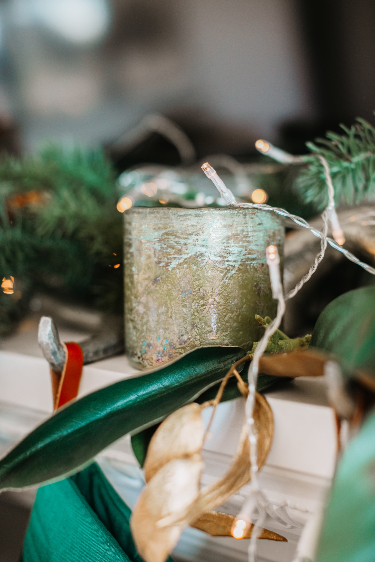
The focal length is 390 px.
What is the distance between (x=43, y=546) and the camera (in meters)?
0.31

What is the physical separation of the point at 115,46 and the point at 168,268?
1.64ft

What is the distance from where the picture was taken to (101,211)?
0.47 m

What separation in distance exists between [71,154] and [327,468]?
532 millimetres

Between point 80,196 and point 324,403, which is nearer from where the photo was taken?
point 324,403

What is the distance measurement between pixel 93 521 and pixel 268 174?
45cm

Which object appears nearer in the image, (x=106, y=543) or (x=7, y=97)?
(x=106, y=543)

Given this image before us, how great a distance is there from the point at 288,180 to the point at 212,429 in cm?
37

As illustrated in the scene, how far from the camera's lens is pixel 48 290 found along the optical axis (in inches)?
21.2

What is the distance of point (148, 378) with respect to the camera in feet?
0.80

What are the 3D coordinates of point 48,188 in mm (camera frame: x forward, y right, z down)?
(547, -197, -132)

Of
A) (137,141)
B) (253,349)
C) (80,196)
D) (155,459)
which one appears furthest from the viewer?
(137,141)

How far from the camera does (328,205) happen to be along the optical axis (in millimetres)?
287

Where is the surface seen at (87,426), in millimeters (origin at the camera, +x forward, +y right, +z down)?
(229, -59, 86)

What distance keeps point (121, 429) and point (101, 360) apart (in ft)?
0.48

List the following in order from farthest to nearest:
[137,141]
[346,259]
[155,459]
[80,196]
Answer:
[137,141]
[80,196]
[346,259]
[155,459]

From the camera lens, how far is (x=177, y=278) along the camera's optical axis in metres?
0.27

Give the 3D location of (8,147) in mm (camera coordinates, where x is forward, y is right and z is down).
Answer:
(713, -331, -248)

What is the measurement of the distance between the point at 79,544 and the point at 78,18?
696 millimetres

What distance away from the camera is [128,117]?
630mm

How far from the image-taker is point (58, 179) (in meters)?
0.55

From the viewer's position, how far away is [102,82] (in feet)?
2.06
